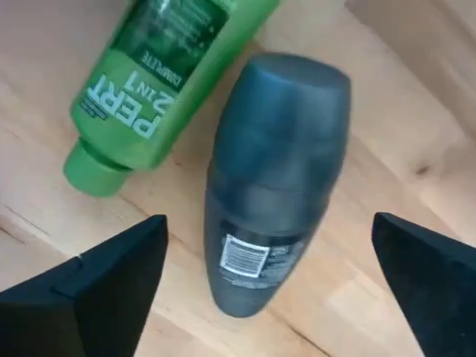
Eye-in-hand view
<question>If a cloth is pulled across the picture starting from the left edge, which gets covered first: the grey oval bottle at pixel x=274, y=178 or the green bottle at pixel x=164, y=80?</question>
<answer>the green bottle</answer>
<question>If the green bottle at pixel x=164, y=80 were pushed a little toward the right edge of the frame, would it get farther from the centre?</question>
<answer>no</answer>
